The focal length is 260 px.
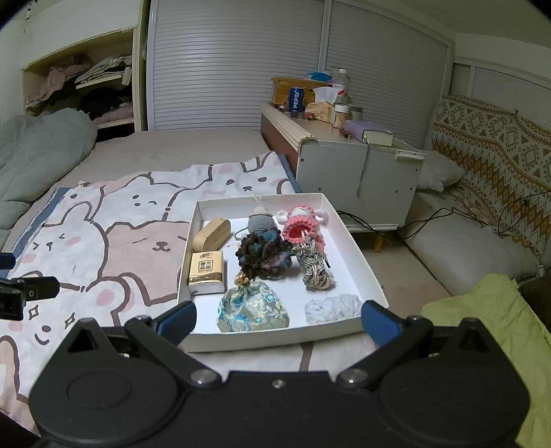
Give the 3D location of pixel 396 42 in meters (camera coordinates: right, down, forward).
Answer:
(0.686, -1.167, 1.073)

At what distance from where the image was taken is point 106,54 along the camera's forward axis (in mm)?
1003

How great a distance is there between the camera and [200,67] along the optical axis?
1.039 meters

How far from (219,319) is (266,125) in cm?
97.3

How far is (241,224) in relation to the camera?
0.523 metres

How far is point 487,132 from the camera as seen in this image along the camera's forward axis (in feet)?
3.207

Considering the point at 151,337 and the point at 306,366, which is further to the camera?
the point at 306,366

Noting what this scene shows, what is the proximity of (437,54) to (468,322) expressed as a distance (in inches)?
74.88

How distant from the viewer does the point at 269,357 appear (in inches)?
11.55

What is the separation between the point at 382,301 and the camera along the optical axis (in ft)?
1.032

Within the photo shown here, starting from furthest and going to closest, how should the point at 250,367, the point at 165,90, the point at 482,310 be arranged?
the point at 165,90
the point at 482,310
the point at 250,367

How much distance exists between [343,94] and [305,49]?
0.484 metres

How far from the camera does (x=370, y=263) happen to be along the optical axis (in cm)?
80.8

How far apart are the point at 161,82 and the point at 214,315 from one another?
4.139 ft

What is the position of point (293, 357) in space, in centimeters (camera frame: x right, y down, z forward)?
(1.5, 14.9, 29.5)

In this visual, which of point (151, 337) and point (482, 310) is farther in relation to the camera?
point (482, 310)

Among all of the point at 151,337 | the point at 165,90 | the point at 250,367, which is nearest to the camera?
the point at 151,337

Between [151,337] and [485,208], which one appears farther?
[485,208]

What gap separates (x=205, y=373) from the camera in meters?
0.055

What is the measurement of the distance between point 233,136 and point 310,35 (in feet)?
2.309

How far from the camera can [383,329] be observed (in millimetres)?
100

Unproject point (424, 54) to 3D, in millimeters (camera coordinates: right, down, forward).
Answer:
(917, -1174, 1124)

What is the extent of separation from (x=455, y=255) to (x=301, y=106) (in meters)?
0.810
